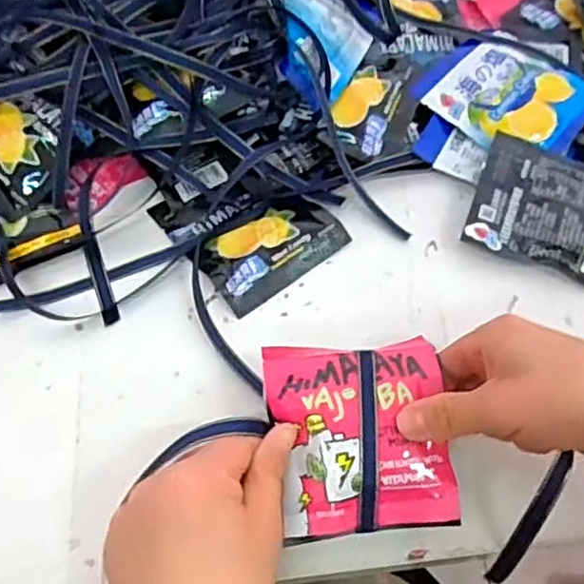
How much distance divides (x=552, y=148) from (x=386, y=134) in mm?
111

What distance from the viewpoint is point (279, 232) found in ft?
1.395

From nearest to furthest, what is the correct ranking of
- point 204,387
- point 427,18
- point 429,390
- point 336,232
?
point 429,390
point 204,387
point 336,232
point 427,18

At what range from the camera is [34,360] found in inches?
15.71

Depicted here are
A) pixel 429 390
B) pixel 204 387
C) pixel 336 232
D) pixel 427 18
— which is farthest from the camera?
pixel 427 18

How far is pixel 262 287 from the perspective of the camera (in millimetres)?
411

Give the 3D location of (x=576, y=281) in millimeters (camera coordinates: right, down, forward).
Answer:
(174, -7, 405)

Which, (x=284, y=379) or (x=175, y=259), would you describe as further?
(x=175, y=259)

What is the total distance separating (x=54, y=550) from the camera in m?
0.347

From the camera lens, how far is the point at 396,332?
0.401 metres

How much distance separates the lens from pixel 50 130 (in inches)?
17.56

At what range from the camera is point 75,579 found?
34.0 cm

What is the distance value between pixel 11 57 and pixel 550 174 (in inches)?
14.28

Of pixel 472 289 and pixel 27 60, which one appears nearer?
pixel 472 289

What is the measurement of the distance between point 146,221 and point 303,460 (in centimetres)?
20.3

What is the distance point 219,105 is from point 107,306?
0.487ft

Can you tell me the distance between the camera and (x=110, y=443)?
0.372 m

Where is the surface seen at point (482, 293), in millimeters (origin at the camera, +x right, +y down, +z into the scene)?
(117, 1, 409)

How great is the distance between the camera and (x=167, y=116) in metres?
0.444

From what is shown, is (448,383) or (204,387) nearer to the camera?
(448,383)

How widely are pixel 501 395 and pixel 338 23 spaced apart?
29.3 centimetres

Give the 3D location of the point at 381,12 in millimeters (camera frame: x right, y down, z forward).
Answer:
(66, -204, 493)

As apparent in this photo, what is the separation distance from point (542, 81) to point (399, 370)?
0.825ft
